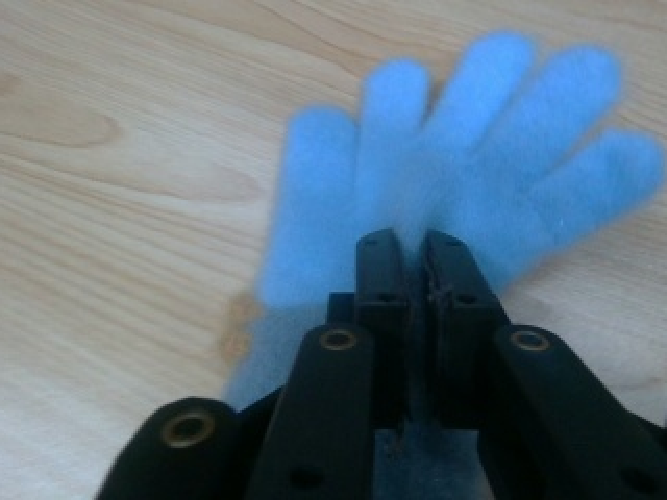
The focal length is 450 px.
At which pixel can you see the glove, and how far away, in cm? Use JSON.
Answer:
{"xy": [463, 167], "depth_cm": 11.1}

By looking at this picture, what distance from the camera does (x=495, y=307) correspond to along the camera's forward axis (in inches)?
2.92

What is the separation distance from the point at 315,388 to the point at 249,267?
6.5 cm

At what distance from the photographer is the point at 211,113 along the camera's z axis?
0.142 m

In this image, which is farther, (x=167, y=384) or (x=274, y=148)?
(x=274, y=148)

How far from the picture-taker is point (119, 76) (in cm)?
15.0

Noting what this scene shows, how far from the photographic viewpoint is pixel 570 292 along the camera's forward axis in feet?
0.372

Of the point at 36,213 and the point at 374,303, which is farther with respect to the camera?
the point at 36,213

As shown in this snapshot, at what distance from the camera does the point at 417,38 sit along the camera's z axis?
0.486 feet

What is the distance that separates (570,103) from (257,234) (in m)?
0.092

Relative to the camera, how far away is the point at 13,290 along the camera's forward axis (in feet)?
0.410

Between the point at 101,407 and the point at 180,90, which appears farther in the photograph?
the point at 180,90

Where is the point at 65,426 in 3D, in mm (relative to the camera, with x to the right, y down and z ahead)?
(-63, 42, 111)

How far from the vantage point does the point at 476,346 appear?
2.96 inches

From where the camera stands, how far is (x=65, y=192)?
0.135 metres

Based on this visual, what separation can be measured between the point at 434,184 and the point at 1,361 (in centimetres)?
11.7

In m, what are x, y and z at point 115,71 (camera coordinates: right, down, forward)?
(-0.070, -0.058, 0.151)

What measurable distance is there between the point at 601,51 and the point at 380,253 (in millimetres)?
113
